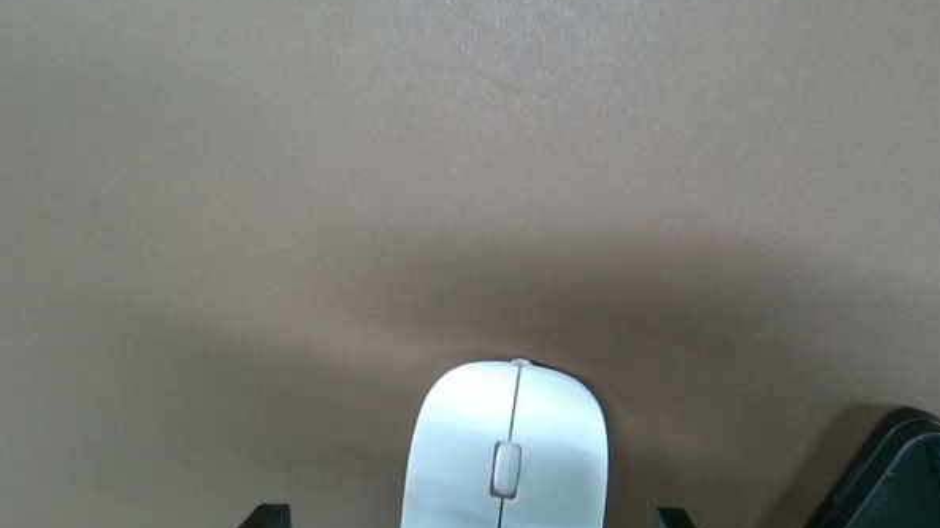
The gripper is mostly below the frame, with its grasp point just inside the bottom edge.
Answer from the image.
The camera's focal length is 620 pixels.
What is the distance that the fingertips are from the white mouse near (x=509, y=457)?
0.8 inches
